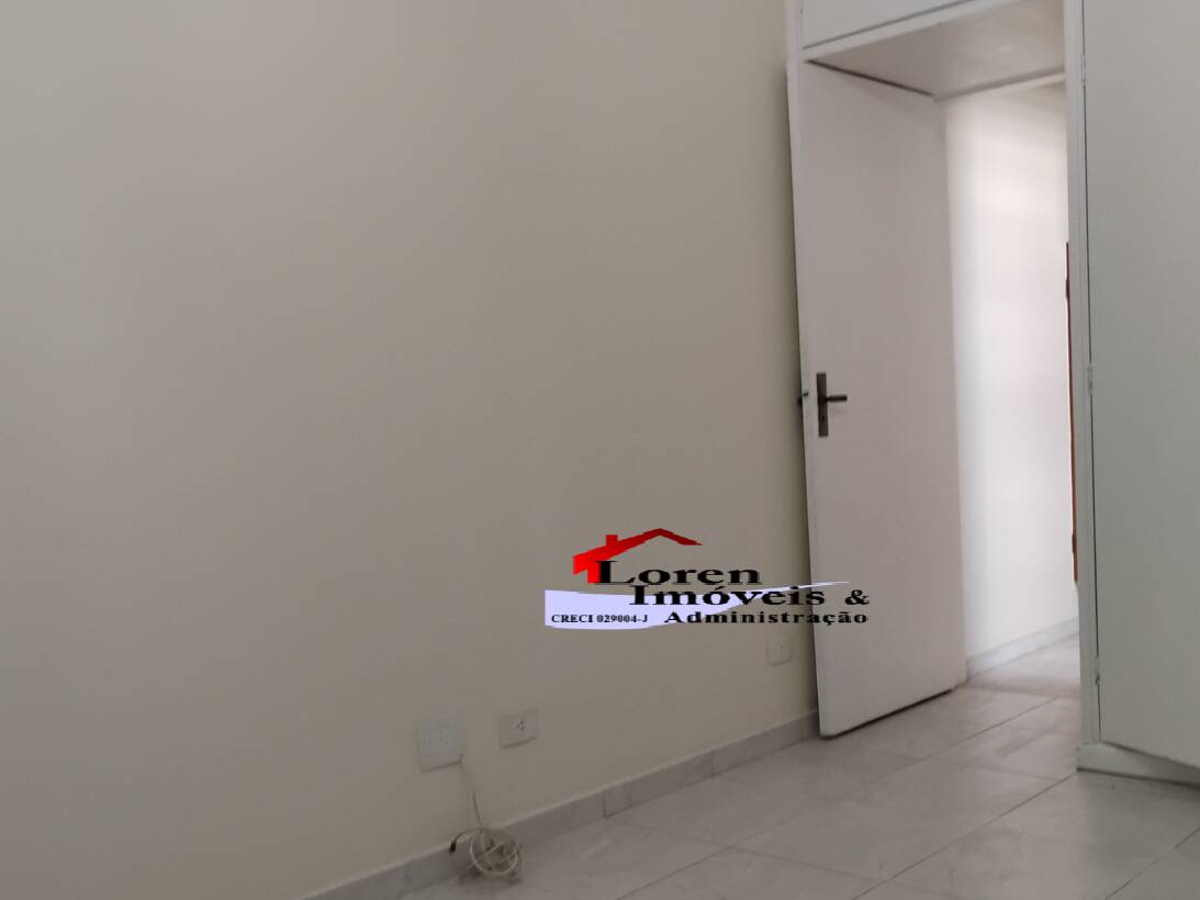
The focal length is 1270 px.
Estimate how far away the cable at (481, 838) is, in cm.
300.5
